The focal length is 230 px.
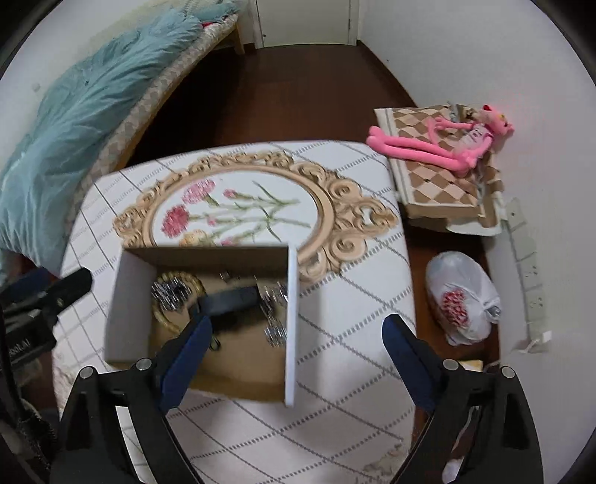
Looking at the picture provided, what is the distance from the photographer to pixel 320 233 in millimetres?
252

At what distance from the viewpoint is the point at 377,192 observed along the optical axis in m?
0.268

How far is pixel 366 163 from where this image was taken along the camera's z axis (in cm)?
28.7

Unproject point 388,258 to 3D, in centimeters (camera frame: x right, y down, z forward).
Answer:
(10.0, 0.5, 23.7)

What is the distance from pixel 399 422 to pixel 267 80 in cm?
164.8

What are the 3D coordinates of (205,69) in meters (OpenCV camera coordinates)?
(-0.769, -1.549, 1.358)

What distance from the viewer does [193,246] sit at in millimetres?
180

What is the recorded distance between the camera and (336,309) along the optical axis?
0.728 ft

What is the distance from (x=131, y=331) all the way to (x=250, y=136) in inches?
38.44

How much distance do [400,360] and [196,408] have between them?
0.219 meters

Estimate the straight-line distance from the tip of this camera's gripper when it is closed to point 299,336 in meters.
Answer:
0.096

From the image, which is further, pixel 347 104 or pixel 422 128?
pixel 347 104

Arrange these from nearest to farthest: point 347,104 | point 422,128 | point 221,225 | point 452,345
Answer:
point 221,225 < point 452,345 < point 422,128 < point 347,104

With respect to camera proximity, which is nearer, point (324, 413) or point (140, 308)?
point (324, 413)

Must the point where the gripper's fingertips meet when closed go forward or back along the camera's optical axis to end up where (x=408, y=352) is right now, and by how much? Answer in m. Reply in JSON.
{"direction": "back", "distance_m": 0.051}

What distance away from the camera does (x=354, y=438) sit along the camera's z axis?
170mm

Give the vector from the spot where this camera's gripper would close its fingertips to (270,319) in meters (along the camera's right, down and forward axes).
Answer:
(-0.027, 0.029, 0.090)

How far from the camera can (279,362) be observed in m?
0.204

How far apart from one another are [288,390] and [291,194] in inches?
8.48

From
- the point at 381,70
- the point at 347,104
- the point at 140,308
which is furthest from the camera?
the point at 381,70

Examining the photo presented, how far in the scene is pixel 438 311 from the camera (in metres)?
0.527

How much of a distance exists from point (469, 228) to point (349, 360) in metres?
0.551

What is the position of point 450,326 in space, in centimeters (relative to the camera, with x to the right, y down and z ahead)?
(41.5, 19.7, 49.3)

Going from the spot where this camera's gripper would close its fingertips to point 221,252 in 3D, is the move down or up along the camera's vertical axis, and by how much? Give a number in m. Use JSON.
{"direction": "up", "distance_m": 0.037}

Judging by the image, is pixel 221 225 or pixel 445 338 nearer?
pixel 221 225

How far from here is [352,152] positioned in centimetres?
29.5

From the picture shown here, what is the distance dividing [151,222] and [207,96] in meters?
1.348
